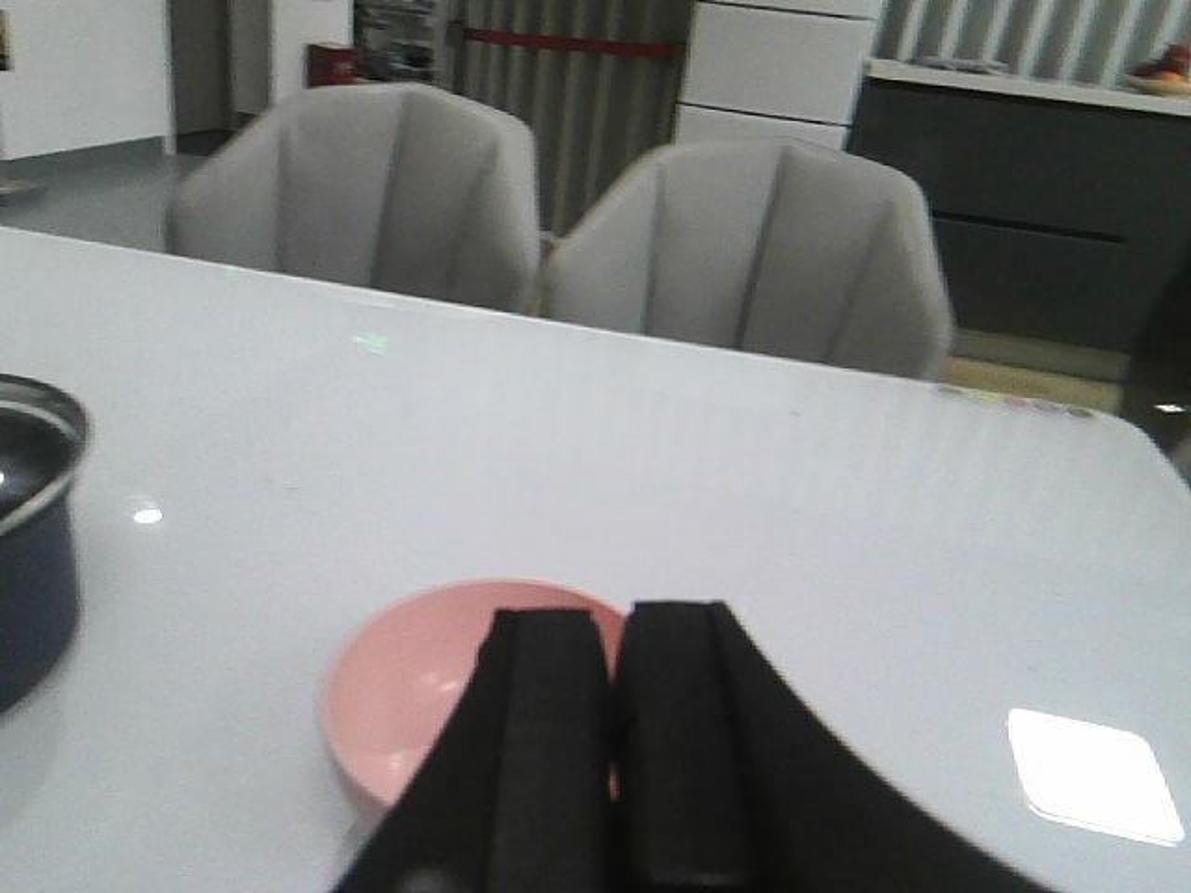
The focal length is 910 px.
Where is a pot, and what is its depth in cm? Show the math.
Position in the image: (43, 423)
Edges: (43, 384), (43, 676)
Apparent span = 676 - 384 = 292 px
True span ≈ 14.2 cm
Distance = focal length · true span / apparent span = 910 · 14.2 / 292 = 44.3 cm
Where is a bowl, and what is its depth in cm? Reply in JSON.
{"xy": [399, 678], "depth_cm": 39.0}
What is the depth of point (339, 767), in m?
0.313
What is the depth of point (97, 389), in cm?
68.1
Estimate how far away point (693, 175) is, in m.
1.151
